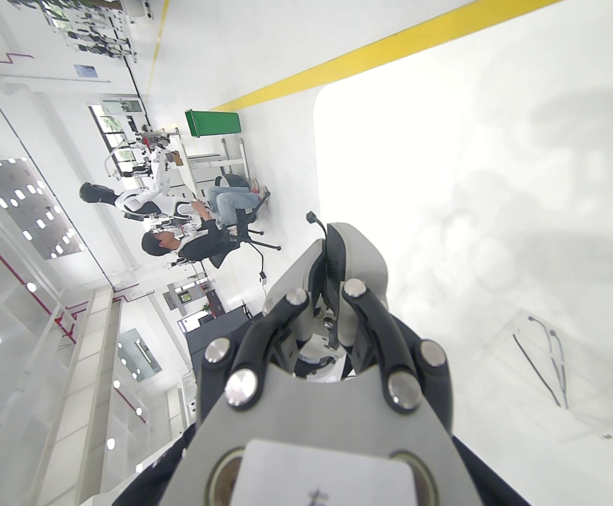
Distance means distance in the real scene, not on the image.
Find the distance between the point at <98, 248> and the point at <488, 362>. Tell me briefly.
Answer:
Roughly 7.70 m.
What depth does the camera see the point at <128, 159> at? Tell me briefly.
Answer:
The depth is 5.00 m.
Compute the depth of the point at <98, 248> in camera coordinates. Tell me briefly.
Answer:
5.30 m or so.
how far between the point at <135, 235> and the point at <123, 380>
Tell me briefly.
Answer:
The distance is about 3.44 m.
